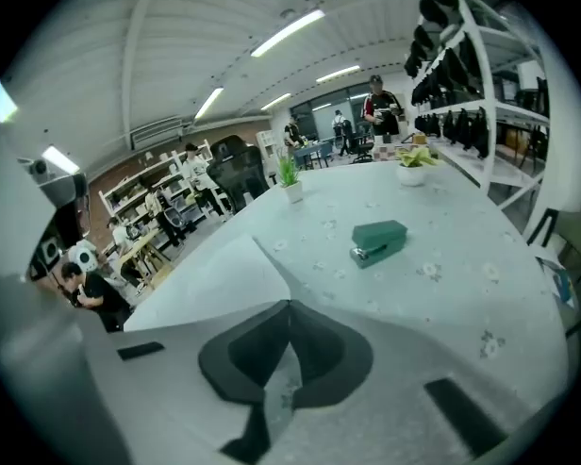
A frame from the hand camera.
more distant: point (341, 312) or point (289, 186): point (289, 186)
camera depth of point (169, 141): 277.5 cm
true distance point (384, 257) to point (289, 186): 26.0 cm
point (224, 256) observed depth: 25.7 cm
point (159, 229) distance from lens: 266.0 cm
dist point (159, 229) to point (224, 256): 382.6 cm
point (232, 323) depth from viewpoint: 14.3 cm
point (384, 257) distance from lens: 14.4 cm
